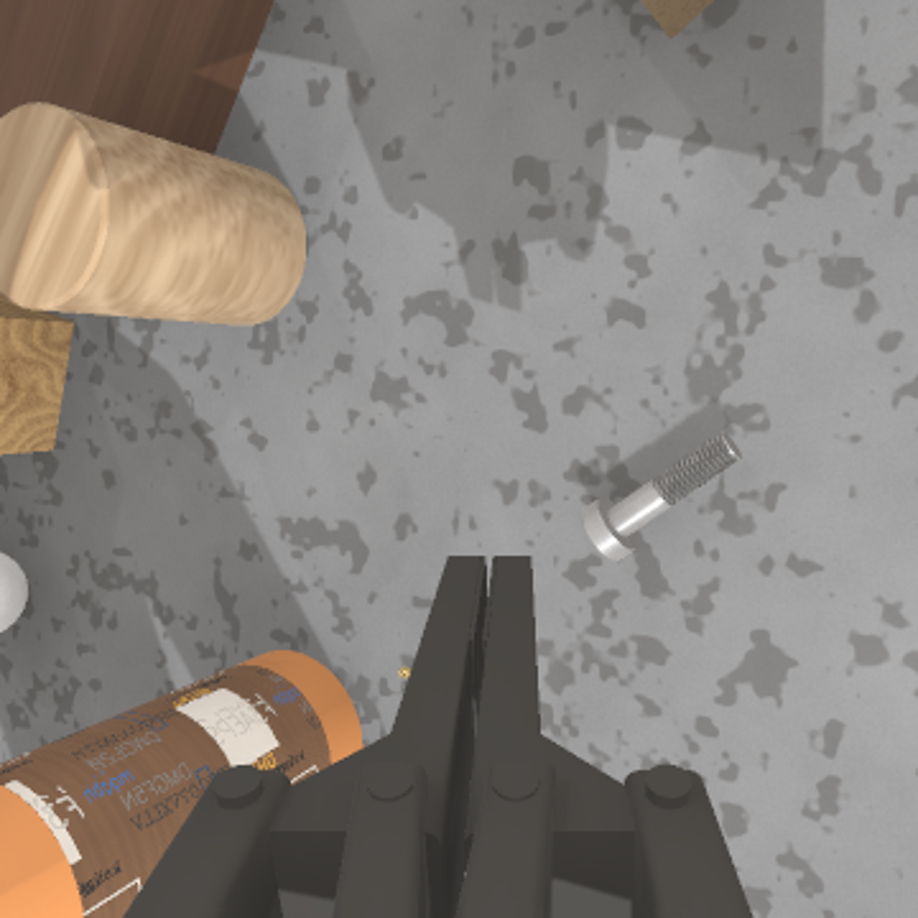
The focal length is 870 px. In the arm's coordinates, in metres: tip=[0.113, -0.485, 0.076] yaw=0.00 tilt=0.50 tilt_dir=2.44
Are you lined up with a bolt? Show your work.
Bolt: at (654, 498)
Spot straight below the gripper: (647, 532)
Offset right in the image ≈ 0.005 m
Offset up in the image ≈ 0.010 m
Image right, in the arm's axes = (cos(yaw), sin(yaw)) = (cos(0.00), sin(0.00)) = (1.000, 0.000)
Image up, in the arm's axes = (-sin(yaw), cos(yaw)) = (0.000, 1.000)
Move = offset right × image right + offset up × image up = 0.005 × (1.000, 0.000) + 0.010 × (0.000, 1.000) = (0.005, 0.010) m
Target = tip + move = (0.113, -0.485) + (0.005, 0.010) = (0.118, -0.475) m
Distance to move = √(0.005² + 0.010²) = 0.011 m
Lined up (within 0.02 m)? 0.011 < 0.02, so yes
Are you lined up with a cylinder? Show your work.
Cylinder: at (128, 223)
Spot straight below the gripper: (647, 532)
Offset right in the image ≈ -0.101 m
Offset up in the image ≈ 0.072 m
Image right, in the arm's axes = (cos(yaw), sin(yaw)) = (cos(0.00), sin(0.00)) = (1.000, 0.000)
Image up, in the arm's axes = (-sin(yaw), cos(yaw)) = (0.000, 1.000)
Move = offset right × image right + offset up × image up = -0.101 × (1.000, 0.000) + 0.072 × (0.000, 1.000) = (-0.101, 0.072) m
Target = tip + move = (0.113, -0.485) + (-0.101, 0.072) = (0.012, -0.413) m
Distance to move = √((-0.101)² + 0.072²) = 0.124 m
Lined up (within 0.02 m)? 0.124 ≥ 0.02, so no
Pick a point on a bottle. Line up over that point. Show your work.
Bottle: at (82, 804)
Spot straight below the gripper: (647, 532)
Offset right in the image ≈ -0.095 m
Offset up in the image ≈ -0.049 m
Image right, in the arm's axes = (cos(yaw), sin(yaw)) = (cos(0.00), sin(0.00)) = (1.000, 0.000)
Image up, in the arm's axes = (-sin(yaw), cos(yaw)) = (0.000, 1.000)
Move = offset right × image right + offset up × image up = -0.095 × (1.000, 0.000) + (-0.049) × (0.000, 1.000) = (-0.095, -0.049) m
Target = tip + move = (0.113, -0.485) + (-0.095, -0.049) = (0.018, -0.534) m
Distance to move = √((-0.095)² + (-0.049)²) = 0.107 m
Lined up to begin with (within 0.02 m)? 0.107 ≥ 0.02, so no
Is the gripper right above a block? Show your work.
Block: at (98, 72)
Spot straight below the gripper: (647, 532)
Offset right in the image ≈ -0.130 m
Offset up in the image ≈ 0.114 m
Image right, in the arm's axes = (cos(yaw), sin(yaw)) = (cos(0.00), sin(0.00)) = (1.000, 0.000)
Image up, in the arm's axes = (-sin(yaw), cos(yaw)) = (0.000, 1.000)
Move = offset right × image right + offset up × image up = -0.130 × (1.000, 0.000) + 0.114 × (0.000, 1.000) = (-0.130, 0.114) m
Target = tip + move = (0.113, -0.485) + (-0.130, 0.114) = (-0.017, -0.371) m
Distance to move = √((-0.130)² + 0.114²) = 0.173 m
Lined up (within 0.02 m)? 0.173 ≥ 0.02, so no
